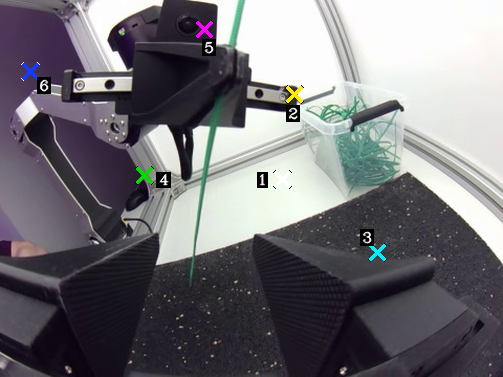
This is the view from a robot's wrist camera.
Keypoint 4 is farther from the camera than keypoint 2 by 0.559 m.
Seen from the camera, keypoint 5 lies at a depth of 0.149 m.
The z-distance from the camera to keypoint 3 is 0.320 m.
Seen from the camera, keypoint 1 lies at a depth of 0.621 m.
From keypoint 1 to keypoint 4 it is 0.442 m.
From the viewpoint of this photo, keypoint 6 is 1.008 m away.
